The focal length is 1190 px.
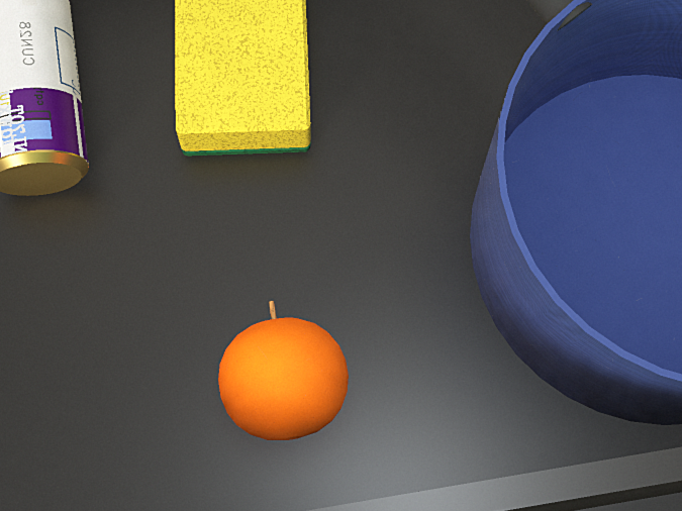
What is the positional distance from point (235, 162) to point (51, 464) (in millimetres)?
183

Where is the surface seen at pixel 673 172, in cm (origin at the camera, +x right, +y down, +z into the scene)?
(17.7, -4.4, 63.4)

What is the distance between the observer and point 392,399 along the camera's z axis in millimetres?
600

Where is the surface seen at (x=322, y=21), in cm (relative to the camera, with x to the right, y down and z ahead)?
(-1.0, -13.0, 65.9)

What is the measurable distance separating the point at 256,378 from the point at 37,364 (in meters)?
0.129

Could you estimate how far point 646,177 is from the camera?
2.077ft

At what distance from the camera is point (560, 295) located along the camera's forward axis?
0.614 m

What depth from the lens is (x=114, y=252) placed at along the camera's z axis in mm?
619

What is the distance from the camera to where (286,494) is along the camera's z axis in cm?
58.6

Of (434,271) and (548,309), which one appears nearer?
(548,309)

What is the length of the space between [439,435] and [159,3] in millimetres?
283

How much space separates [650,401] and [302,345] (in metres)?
0.160

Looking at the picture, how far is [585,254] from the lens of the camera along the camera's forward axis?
620 mm

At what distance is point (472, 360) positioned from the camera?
0.607m

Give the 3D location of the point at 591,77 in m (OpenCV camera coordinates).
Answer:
(0.135, -0.096, 0.642)

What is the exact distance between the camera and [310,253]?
621 millimetres

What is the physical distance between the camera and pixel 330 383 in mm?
550

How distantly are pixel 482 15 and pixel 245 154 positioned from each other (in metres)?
0.155

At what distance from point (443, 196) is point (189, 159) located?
0.137 metres
